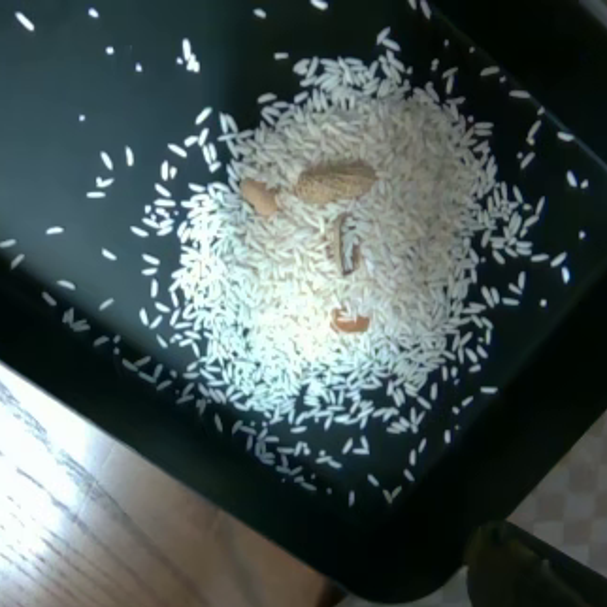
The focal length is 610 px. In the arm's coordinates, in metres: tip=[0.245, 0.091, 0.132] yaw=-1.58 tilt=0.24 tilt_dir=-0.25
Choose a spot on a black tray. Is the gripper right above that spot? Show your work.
Black tray: at (391, 553)
Going straight down, the gripper lands at: (197, 347)
Error right in the picture: about 0.077 m
Error up in the picture: about -0.080 m
Picture right, in the arm's axes = (cos(yaw), sin(yaw)) = (cos(-1.58), sin(-1.58)) = (-0.009, -1.000)
Picture up, in the arm's axes = (-sin(yaw), cos(yaw)) = (1.000, -0.009)
Move = error right * picture right + error up * picture up = 0.077 * (-0.009, -1.000) + (-0.080) * (1.000, -0.009) = (-0.081, -0.076) m
New position = tip + move = (0.245, 0.091) + (-0.081, -0.076) = (0.164, 0.015) m
Length of the move = sqrt((-0.081)^2 + (-0.076)^2) = 0.111 m
Lined up (within 0.02 m)? 0.111 >= 0.02, so no
